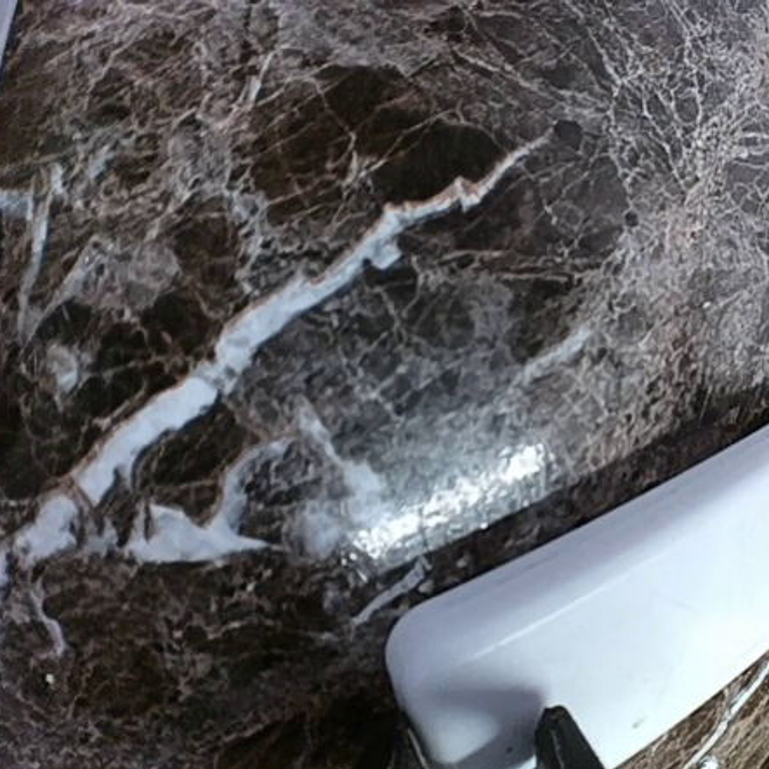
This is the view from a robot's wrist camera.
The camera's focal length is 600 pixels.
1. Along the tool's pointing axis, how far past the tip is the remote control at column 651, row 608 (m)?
0.015 m
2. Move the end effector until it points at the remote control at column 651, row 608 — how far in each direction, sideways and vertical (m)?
0.031 m right; 0.015 m up
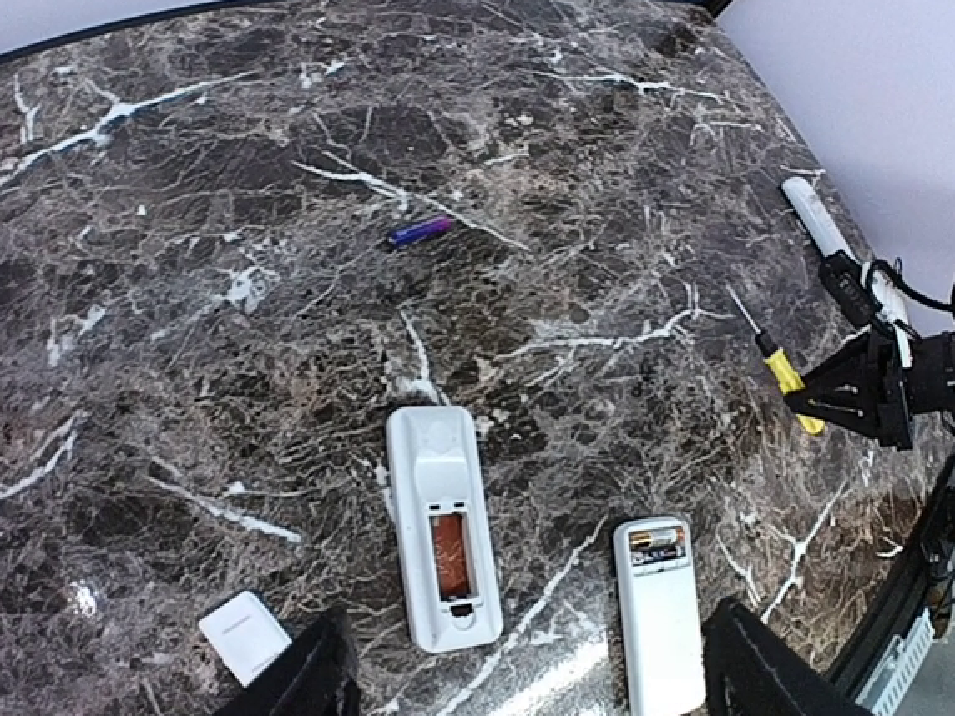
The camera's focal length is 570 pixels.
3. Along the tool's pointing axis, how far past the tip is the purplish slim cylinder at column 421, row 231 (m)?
0.288 m
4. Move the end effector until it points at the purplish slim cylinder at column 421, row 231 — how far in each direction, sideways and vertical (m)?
0.066 m left; 0.000 m up
